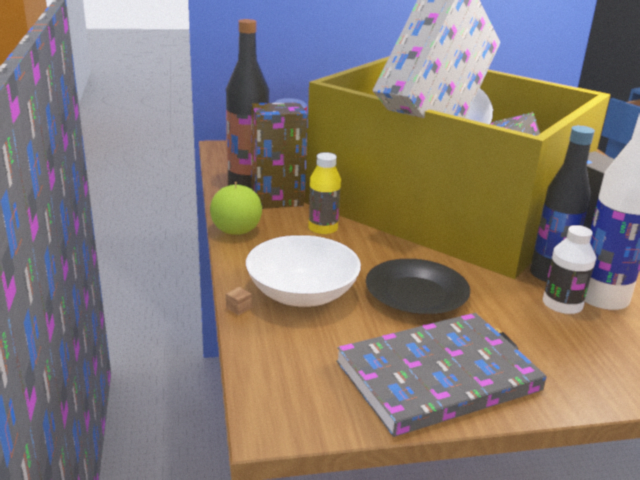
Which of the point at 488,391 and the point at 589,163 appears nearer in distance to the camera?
the point at 488,391

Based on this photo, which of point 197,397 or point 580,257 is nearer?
point 580,257

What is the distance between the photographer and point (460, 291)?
100.3 cm

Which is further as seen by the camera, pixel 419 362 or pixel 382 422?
pixel 419 362

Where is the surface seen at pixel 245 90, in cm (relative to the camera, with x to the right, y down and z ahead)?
(-12.6, -25.3, 119.9)

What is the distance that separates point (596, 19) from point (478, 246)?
5.180 ft

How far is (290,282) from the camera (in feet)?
3.351

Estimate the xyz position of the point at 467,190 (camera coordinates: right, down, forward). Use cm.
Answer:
(22.0, -7.4, 105.8)

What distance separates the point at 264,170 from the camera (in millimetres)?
1206

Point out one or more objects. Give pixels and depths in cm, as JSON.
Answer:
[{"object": "block", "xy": [238, 300], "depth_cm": 93.8}, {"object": "book", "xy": [438, 372], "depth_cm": 82.7}]

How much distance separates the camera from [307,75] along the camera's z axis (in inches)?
60.66

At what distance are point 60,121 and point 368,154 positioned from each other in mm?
537

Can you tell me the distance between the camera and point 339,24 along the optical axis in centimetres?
150.1

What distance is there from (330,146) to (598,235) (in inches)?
17.66

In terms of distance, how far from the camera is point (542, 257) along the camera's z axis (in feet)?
3.450

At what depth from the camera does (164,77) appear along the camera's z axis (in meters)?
4.129

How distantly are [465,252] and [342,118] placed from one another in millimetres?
292

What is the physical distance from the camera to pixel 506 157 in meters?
1.001
